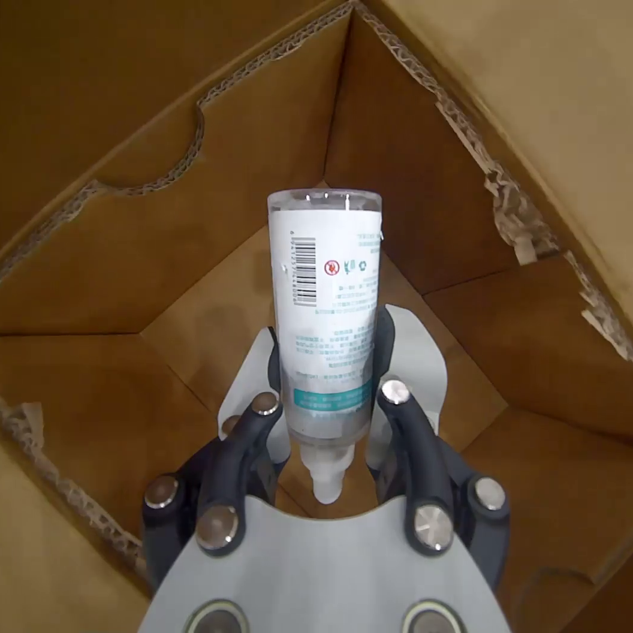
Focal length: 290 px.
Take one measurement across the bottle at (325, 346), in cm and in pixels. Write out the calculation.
True size ≈ 3.4 cm
Opposite edges: (279, 346), (373, 346)
Apparent size = 373 − 279 = 94 px
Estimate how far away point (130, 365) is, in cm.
20.9
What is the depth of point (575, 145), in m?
0.127
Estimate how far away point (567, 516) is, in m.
0.176
